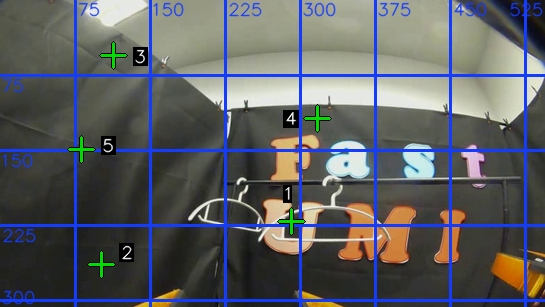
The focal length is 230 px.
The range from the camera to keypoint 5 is 0.535 m.
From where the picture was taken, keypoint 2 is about 0.493 m away.
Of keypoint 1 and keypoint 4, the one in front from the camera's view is keypoint 1.
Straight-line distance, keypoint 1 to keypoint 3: 1.238 m.
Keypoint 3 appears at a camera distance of 0.692 m.
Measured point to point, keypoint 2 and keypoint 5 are 0.451 m apart.
